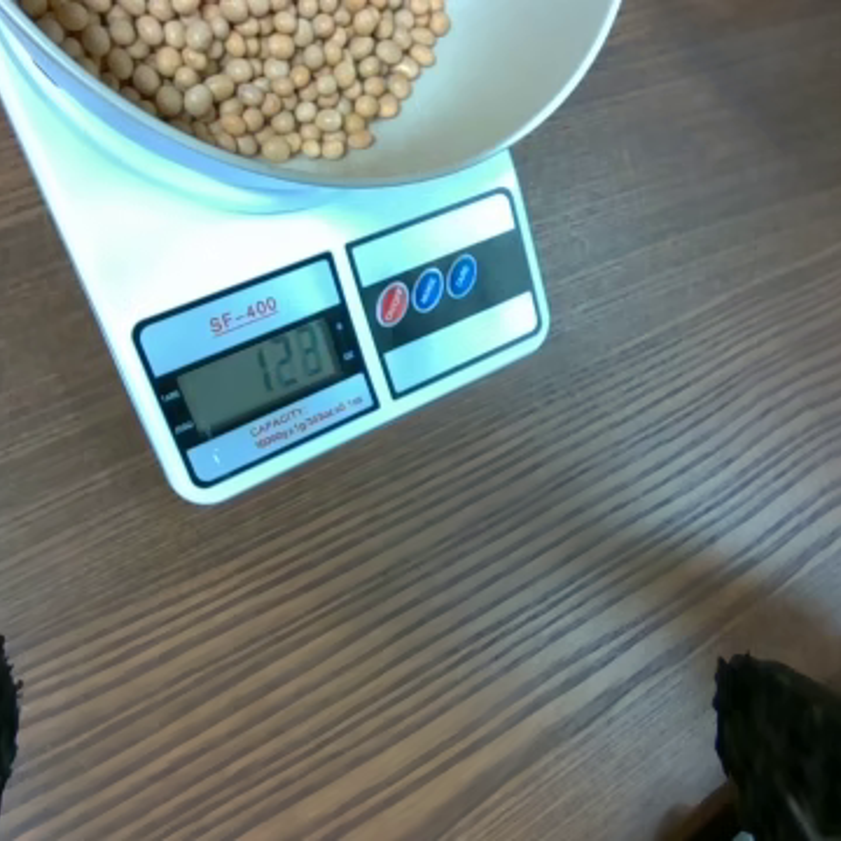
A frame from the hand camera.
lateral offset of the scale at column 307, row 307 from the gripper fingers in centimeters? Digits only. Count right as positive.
-2.5

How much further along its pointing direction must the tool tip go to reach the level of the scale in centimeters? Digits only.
16.5

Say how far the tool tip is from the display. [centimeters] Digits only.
15.8

